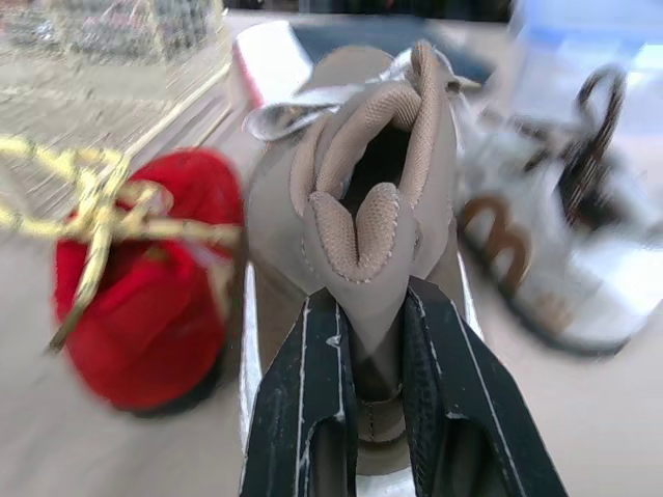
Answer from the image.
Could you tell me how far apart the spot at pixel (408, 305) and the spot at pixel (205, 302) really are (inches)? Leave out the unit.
4
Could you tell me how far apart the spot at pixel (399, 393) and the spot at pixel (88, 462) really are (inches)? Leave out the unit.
5
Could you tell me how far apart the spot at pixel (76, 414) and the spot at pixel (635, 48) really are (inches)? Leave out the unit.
15
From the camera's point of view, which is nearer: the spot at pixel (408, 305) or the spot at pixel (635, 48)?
spot at pixel (408, 305)
